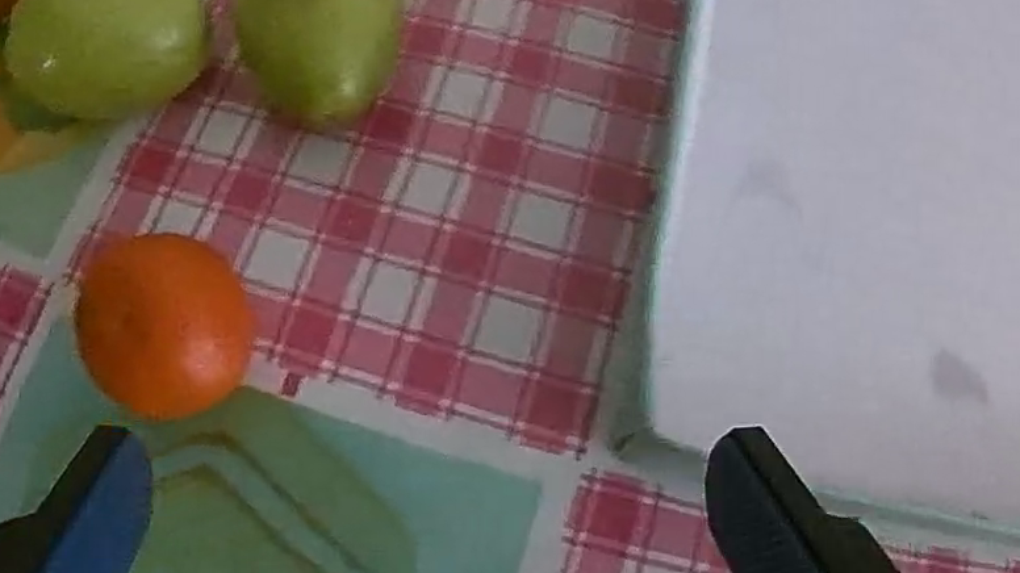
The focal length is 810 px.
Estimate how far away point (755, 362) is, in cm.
15.6
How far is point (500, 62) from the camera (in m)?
0.192
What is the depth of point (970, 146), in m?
0.172
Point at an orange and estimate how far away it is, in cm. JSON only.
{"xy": [161, 305], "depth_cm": 13.9}
